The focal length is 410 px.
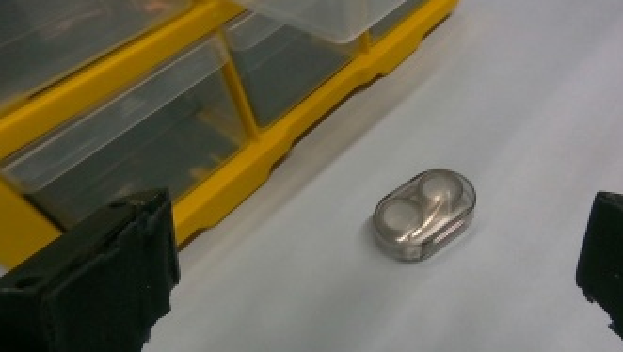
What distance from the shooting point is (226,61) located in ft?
0.738

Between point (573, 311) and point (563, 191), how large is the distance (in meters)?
0.079

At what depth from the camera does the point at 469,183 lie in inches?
9.18

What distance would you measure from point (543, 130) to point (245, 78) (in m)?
0.204

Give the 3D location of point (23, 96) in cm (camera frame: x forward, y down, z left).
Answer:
(17.0, -3.1, 11.4)

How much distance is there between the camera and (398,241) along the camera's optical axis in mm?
221

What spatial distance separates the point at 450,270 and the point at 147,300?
181 mm

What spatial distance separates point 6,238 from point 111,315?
0.147m

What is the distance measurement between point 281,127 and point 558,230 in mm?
186

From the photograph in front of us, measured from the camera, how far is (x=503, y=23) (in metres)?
0.371

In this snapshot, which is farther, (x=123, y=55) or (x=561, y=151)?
(x=561, y=151)

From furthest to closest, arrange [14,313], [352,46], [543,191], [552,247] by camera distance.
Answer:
[352,46]
[543,191]
[552,247]
[14,313]

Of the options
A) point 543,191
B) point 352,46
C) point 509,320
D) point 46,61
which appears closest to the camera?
point 46,61

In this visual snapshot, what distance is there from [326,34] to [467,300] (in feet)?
0.489

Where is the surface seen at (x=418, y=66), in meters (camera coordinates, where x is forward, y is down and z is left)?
(0.348, -0.093, -0.092)

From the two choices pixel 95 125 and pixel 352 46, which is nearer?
pixel 95 125

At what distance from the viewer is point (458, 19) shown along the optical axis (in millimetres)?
387

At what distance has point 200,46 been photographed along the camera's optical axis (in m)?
0.213

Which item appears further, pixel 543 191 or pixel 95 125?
pixel 543 191

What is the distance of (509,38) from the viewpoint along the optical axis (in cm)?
35.4

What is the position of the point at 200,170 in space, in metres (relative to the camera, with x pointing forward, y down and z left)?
(0.257, -0.003, 0.068)

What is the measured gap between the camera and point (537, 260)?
0.214 metres

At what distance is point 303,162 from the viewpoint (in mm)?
295
